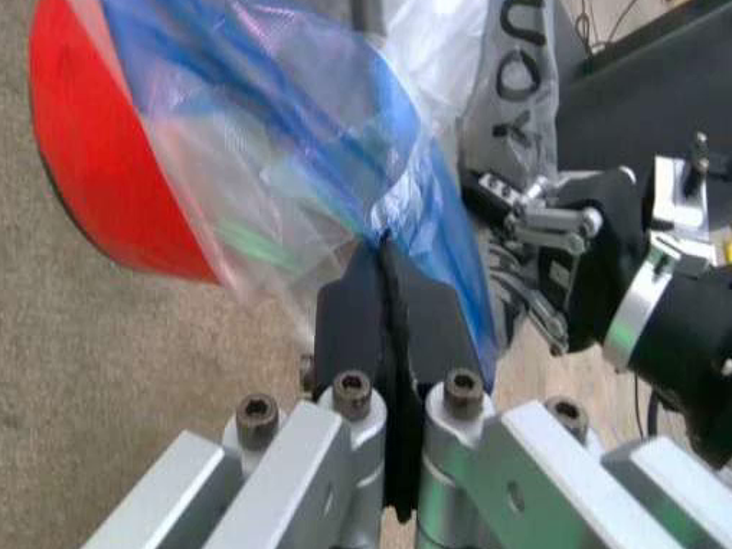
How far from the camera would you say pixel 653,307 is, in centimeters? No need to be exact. 24 cm
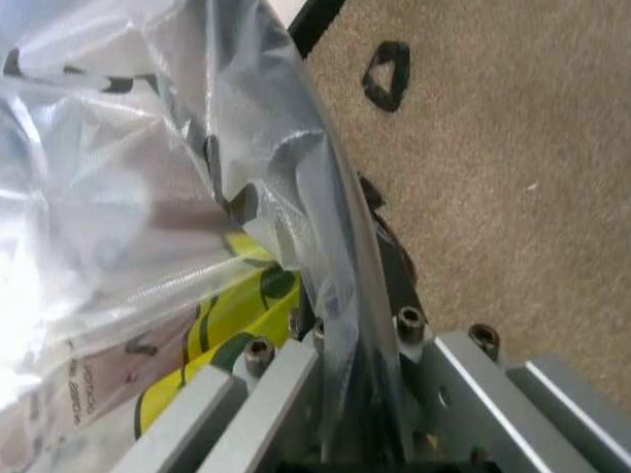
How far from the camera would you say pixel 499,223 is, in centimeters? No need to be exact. 35 cm
